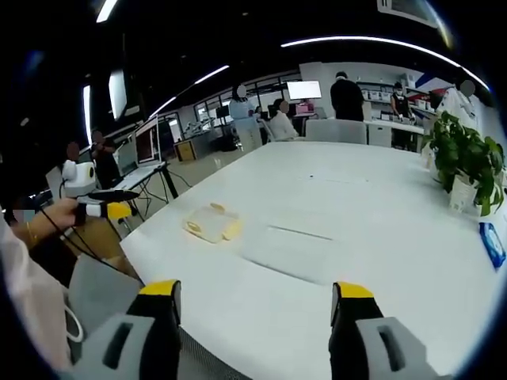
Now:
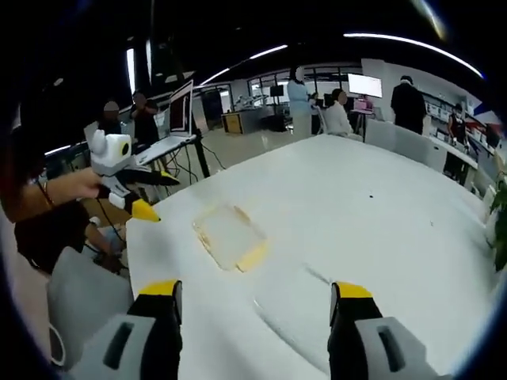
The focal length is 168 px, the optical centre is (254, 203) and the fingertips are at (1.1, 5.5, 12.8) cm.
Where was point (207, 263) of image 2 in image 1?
[199, 243]
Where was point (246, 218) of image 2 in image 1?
[222, 209]
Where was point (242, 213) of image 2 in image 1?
[217, 206]
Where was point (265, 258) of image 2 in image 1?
[242, 228]
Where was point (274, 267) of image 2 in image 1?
[250, 231]
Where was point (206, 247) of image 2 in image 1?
[196, 234]
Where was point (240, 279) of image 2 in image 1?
[228, 245]
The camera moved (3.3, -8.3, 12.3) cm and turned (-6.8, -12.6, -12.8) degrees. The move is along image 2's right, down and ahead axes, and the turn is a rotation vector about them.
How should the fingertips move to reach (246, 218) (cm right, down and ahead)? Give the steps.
In image 1: (222, 209)
Lens distortion: small
Without the rotation = (222, 209) rotated by (6.8, 12.6, 12.8) degrees = (261, 186)
Parallax in y = 186 − 218 = -32 px
Pixels from centre = 186 − 203 = -17 px
Depth = (focal length × move down − pixels from centre × move ahead) ÷ parallax = (168 × (-8.3) − (-17) × 12.3) ÷ (-32) = (-1394.4 − (-209.1)) ÷ (-32) = -1185.3 ÷ (-32) = 37.0 cm
Right of the camera = (x − centre x) × depth ÷ focal length = (246 − 254) × 37.0 ÷ 168 = -1.8 cm
Down from the camera = (y − centre y) × depth ÷ focal length = (218 − 203) × 37.0 ÷ 168 = 3.3 cm
From the fingertips = (right, down, depth) − fingertips = (-1.8, 3.3, 37.0) − (1.1, 5.5, 12.8) = (-2.9, -2.2, 24.2) cm
Between the fingers? no
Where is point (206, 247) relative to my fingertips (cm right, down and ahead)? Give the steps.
In image 1: (196, 234)
Lens distortion: small
Without the rotation = (196, 234) rotated by (6.8, 12.6, 12.8) degrees = (232, 204)
Parallax in y = 204 − 247 = -43 px
Pixels from centre = 204 − 203 = 1 px
Depth = (focal length × move down − pixels from centre × move ahead) ÷ parallax = (168 × (-8.3) − 1 × 12.3) ÷ (-43) = (-1394.4 − 12.3) ÷ (-43) = -1406.7 ÷ (-43) = 32.7 cm
Right of the camera ≈ -9.9 cm
Down from the camera ≈ 9.0 cm
From the fingertips = (right, down, depth) − fingertips = (-9.9, 9.0, 32.7) − (1.1, 5.5, 12.8) = (-11.0, 3.5, 19.9) cm
Between the fingers? no
